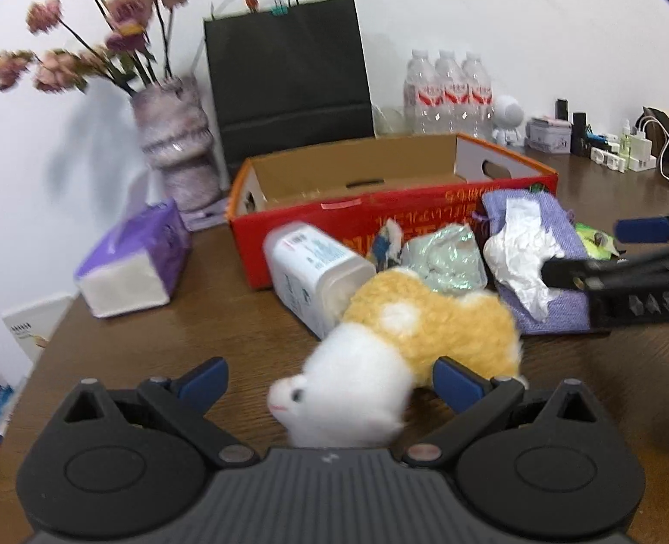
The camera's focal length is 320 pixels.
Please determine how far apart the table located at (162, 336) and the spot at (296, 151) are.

roughly 28.8 cm

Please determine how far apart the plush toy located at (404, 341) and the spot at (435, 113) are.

roughly 58.2 cm

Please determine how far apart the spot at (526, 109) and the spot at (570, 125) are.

roughly 12.5 cm

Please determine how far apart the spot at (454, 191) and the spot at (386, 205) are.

roughly 6.2 cm

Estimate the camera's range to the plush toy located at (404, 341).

roughly 14.1 cm

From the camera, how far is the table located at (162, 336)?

roughly 25.0 cm

